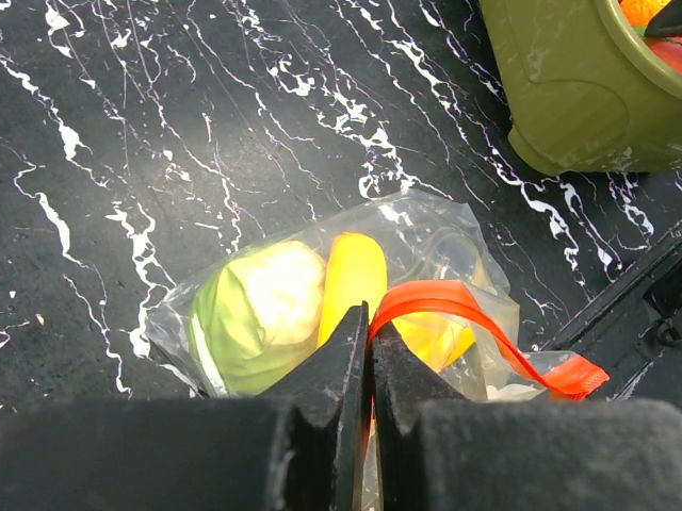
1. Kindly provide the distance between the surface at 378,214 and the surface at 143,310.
190mm
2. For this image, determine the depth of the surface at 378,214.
381mm
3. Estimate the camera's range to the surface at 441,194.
423mm
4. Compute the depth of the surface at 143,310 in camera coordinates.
331mm
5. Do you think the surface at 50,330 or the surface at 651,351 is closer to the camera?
the surface at 50,330
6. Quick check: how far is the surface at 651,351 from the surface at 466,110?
303mm
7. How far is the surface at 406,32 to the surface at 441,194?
185mm
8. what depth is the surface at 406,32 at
475mm
